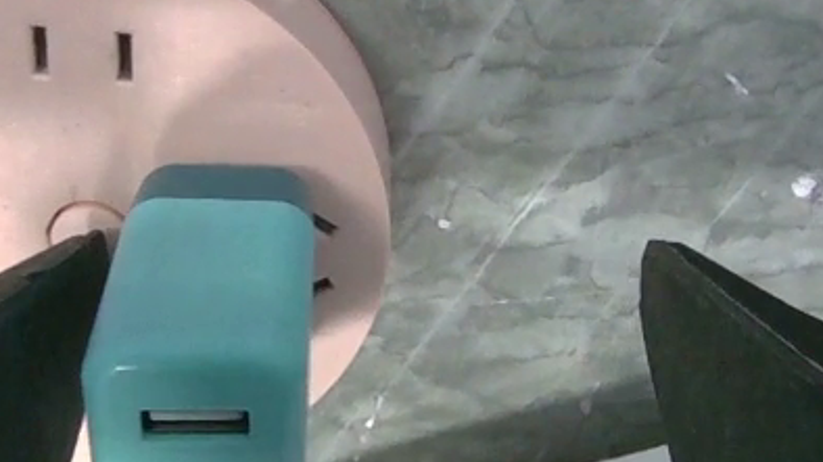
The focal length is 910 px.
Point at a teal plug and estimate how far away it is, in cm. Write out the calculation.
Position in the image: (197, 362)
Edge pixels: (82, 369), (305, 379)
Size in pixels = √((305 - 82)² + (379 - 369)²) = 223 px
Actual size ≈ 2.8 cm
Depth = focal length · actual size / size in pixels = 910 · 2.8 / 223 = 11.4 cm
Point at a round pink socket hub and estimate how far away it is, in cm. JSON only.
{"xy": [99, 49], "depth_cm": 13.8}
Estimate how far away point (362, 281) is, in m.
0.157
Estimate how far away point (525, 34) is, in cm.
17.1
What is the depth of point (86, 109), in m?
0.141
